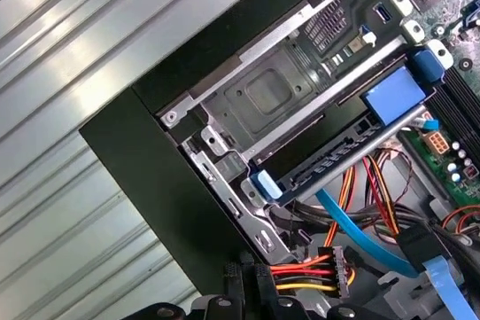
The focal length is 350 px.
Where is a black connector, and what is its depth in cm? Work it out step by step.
Position in the image: (419, 244)
Opposite edges: (407, 257), (437, 237)
Apparent size = √((437 - 407)² + (257 - 237)²) = 36 px
True size ≈ 1.4 cm
Distance from the camera = focal length · true size / apparent size = 350 · 1.4 / 36 = 13.6 cm
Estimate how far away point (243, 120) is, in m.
0.345
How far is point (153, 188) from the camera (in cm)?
17.8
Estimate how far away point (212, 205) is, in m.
0.177
